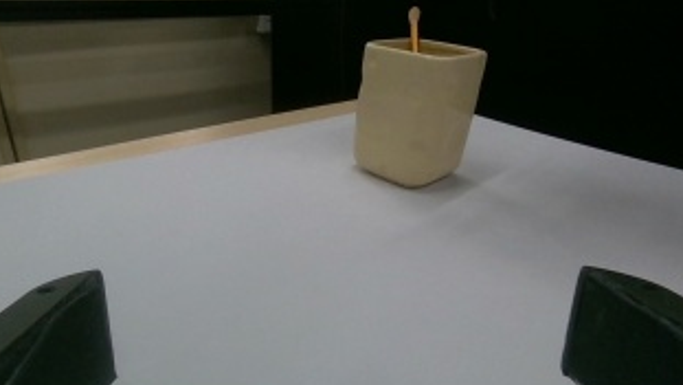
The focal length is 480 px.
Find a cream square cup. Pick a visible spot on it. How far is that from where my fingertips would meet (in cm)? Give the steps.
Where the fingertips would meet: pixel (331, 287), depth ≈ 11.4 cm
Cream square cup: pixel (418, 95), depth ≈ 37.4 cm
Forward = object depth - fingertip depth = 37.4 - 11.4 = 26.0 cm
Right of the fingertips ≈ 9.1 cm
Down from the fingertips ≈ -13.3 cm
Straight-line distance = sqrt(forward^2 + right^2 + down^2) = sqrt(26.0^2 + 9.1^2 + (-13.3)^2) = 30.6 cm
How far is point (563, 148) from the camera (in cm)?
54.2
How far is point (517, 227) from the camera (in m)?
0.37
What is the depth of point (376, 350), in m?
0.24
